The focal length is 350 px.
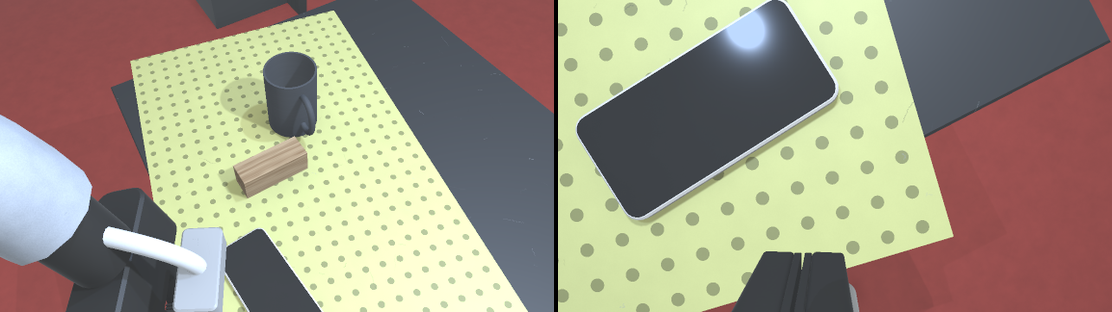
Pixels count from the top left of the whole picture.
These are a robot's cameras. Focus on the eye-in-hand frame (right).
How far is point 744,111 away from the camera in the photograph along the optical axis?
225 millimetres

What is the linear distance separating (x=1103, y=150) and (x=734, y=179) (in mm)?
1255

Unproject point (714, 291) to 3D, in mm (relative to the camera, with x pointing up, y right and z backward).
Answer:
(-90, -80, -232)

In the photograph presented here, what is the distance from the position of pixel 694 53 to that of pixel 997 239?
1106mm

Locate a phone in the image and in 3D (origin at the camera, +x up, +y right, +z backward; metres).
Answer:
(707,109), at (0.030, -0.082, -0.224)

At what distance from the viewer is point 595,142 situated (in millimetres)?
224

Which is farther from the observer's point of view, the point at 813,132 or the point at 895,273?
the point at 895,273

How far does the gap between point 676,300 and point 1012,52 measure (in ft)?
0.911

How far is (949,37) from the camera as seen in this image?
234 mm

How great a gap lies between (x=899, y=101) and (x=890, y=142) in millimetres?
28

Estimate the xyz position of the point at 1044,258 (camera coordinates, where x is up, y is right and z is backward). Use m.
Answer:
(-0.321, 0.657, -1.096)

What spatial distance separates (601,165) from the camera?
0.734 feet

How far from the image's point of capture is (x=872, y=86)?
0.765 ft

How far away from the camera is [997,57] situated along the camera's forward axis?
0.234m

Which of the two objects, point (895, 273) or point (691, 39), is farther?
point (895, 273)

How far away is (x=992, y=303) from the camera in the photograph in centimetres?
109.5

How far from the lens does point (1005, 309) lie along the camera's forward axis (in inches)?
43.11

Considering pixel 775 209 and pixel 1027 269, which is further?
pixel 1027 269
